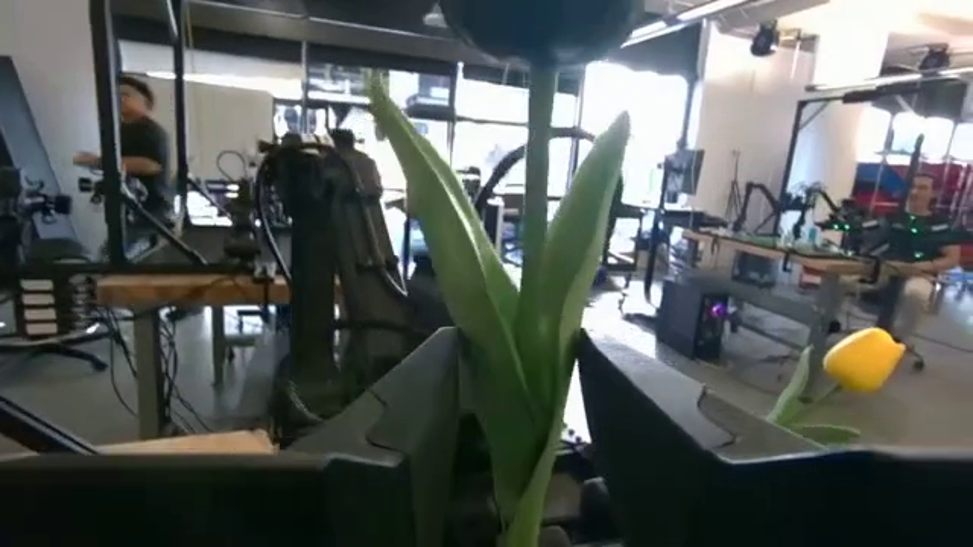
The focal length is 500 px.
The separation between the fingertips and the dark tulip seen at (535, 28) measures 2.6 in.
